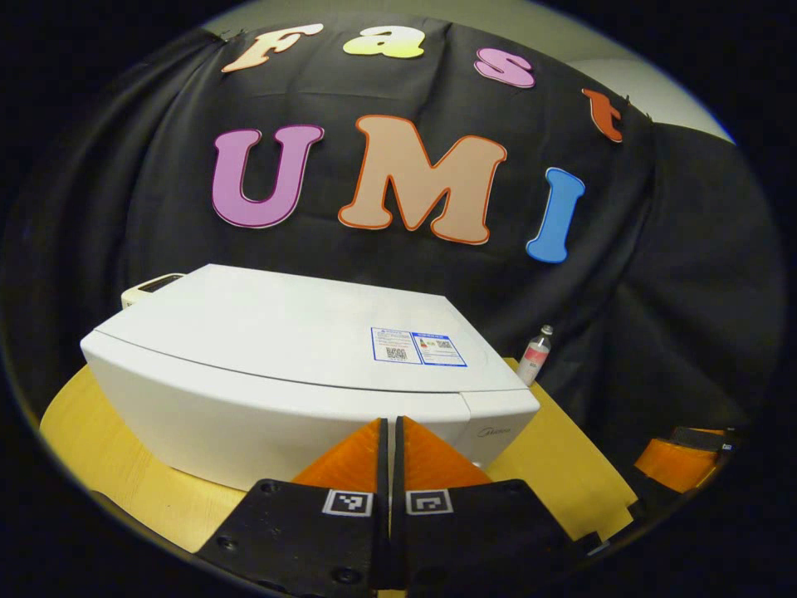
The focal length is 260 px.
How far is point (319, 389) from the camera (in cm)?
15.7
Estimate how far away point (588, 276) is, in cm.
58.4
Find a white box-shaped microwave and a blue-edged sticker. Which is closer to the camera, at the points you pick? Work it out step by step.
White box-shaped microwave: at (256, 360), depth ≈ 16.8 cm
Blue-edged sticker: at (403, 347), depth ≈ 22.9 cm
Depths: 16.8 < 22.9
Closer to the camera: white box-shaped microwave
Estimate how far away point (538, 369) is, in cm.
51.1
